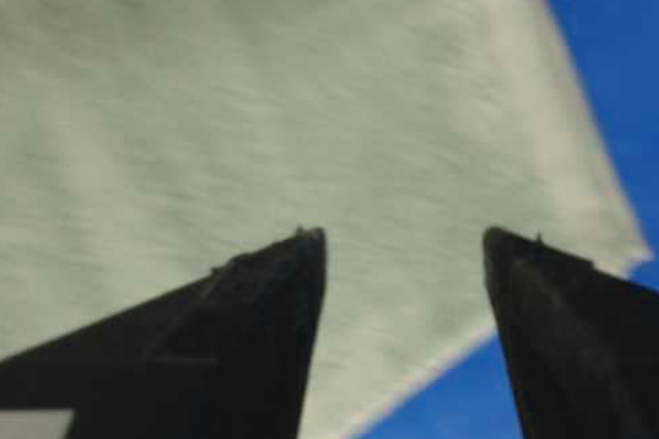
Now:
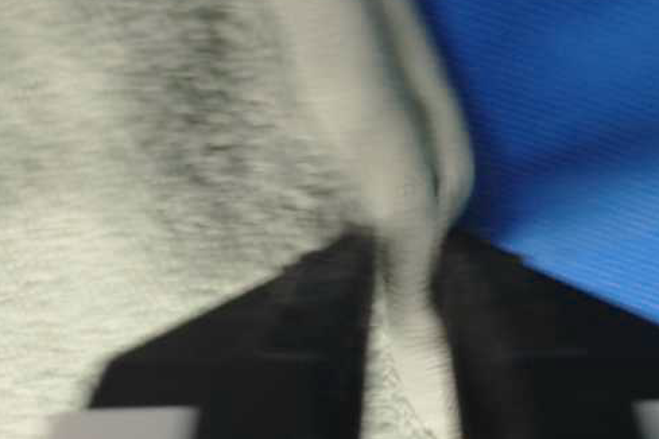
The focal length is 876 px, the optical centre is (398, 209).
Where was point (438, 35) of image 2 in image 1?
[553, 4]
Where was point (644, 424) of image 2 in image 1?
on the gripper
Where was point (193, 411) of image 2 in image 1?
on the gripper
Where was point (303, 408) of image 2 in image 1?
on the gripper
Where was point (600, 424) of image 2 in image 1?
on the gripper
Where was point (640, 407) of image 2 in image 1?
on the gripper
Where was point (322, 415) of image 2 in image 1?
on the gripper
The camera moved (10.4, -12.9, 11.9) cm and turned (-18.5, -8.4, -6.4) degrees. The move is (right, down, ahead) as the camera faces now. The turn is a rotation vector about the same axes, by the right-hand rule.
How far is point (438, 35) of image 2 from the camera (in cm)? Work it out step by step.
Same point in image 1: (553, 4)
Lens distortion: small
With the camera's turn undone = (553, 4) rotated by (18.5, 8.4, 6.4) degrees = (768, -317)
Shift in y = -317 − 35 = -352 px
Pixels from centre = -317 − 209 = -526 px
Depth = (focal length × move down − pixels from centre × move ahead) ÷ shift = (876 × (-12.9) − (-526) × 11.9) ÷ (-352) = (-11300.4 − (-6259.4)) ÷ (-352) = -5041 ÷ (-352) = 14.3 cm
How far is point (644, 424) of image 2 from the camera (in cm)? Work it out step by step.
Same point in image 1: it moves with the camera, so can't triangulate
Depth by eye ≈ 7.8 cm
